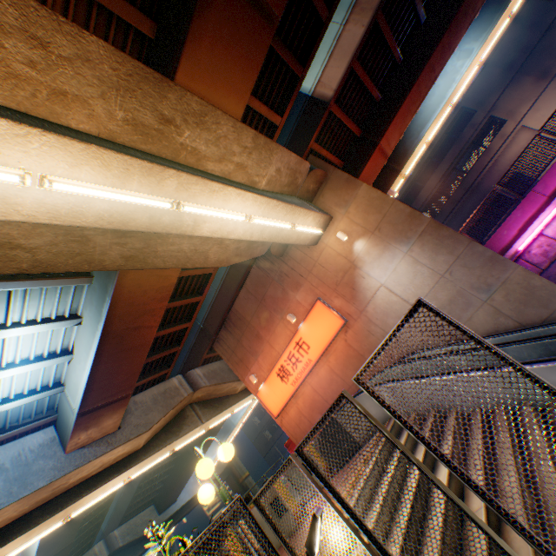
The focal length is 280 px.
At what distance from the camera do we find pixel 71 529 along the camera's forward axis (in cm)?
1609

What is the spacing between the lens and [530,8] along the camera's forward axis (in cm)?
2627

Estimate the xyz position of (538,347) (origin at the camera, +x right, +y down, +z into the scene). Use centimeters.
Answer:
(641, 170, 685)

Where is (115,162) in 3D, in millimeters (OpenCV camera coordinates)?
(-2850, -2029, 4863)

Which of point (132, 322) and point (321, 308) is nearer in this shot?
point (132, 322)

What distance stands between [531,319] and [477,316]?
4.51 ft

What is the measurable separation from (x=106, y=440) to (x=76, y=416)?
8.86ft

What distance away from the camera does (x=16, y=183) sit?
4.10 m

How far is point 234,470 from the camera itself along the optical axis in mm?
36594

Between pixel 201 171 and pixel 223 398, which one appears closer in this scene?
pixel 201 171

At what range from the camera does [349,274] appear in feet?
39.4

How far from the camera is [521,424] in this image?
5.05 m

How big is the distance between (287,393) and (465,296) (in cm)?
904

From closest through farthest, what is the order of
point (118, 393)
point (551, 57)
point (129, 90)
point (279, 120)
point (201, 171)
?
point (129, 90) → point (201, 171) → point (279, 120) → point (118, 393) → point (551, 57)

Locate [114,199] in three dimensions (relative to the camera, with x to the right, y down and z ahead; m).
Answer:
(-3.06, -1.47, 5.20)

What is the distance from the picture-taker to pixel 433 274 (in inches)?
402

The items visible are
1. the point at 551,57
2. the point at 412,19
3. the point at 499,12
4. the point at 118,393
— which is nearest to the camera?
the point at 118,393

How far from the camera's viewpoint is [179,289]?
12758mm

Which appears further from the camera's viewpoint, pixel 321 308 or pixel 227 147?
pixel 321 308

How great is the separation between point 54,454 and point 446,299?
1627 cm

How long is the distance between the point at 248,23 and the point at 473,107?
109 feet

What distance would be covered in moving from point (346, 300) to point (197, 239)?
275 inches

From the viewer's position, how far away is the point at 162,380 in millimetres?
16531
